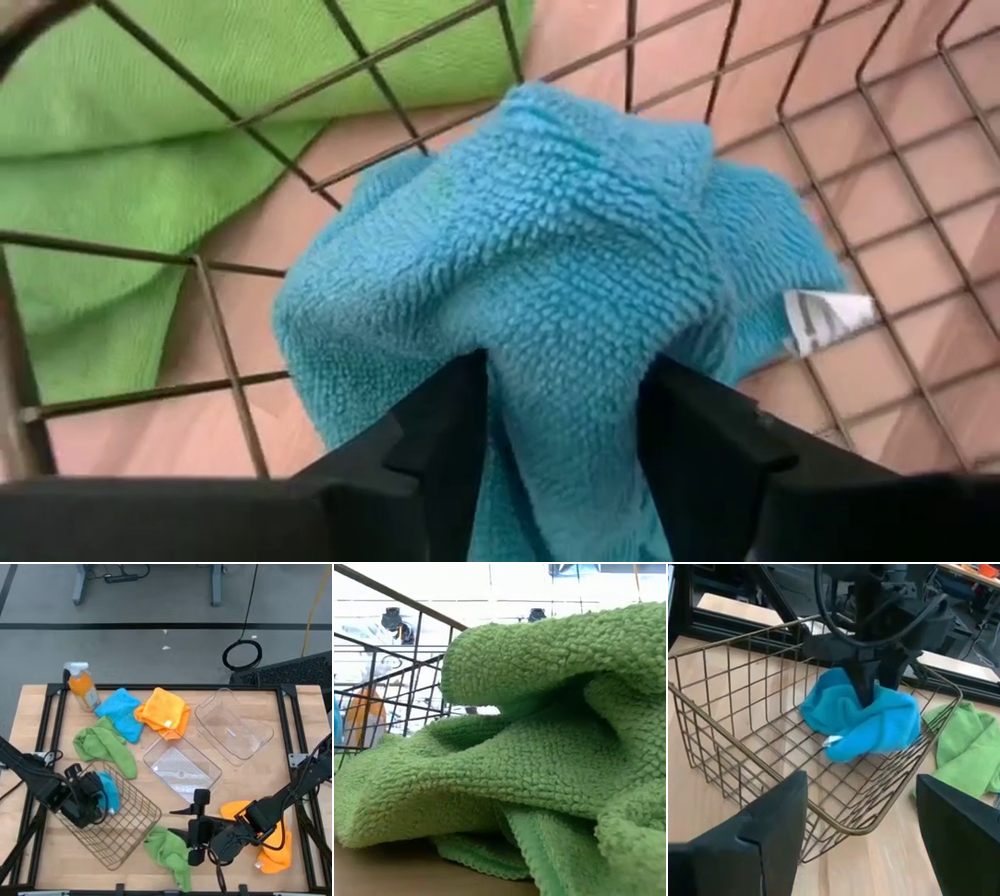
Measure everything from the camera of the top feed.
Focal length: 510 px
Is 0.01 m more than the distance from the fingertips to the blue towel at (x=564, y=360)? no
